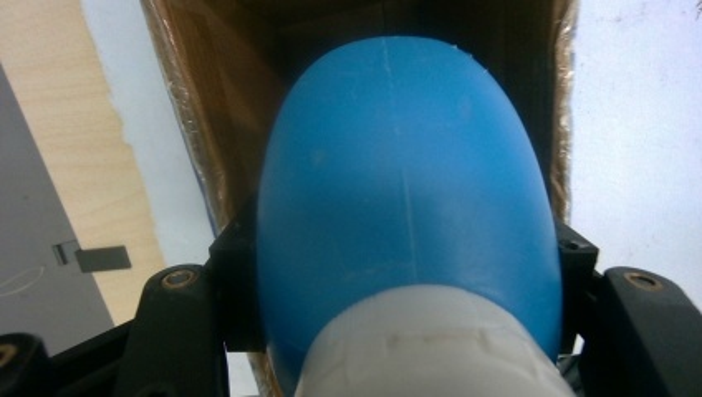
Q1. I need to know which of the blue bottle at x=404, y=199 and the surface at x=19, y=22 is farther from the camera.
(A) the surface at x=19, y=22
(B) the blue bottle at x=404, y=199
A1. A

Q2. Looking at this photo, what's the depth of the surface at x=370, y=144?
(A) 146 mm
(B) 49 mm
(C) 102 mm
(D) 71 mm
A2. D

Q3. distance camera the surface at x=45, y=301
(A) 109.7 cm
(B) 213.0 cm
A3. A

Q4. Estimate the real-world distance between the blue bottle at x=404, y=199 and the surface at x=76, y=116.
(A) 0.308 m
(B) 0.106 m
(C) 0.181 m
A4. A

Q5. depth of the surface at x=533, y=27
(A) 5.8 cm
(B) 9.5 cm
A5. B

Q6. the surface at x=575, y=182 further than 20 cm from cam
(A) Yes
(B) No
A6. A

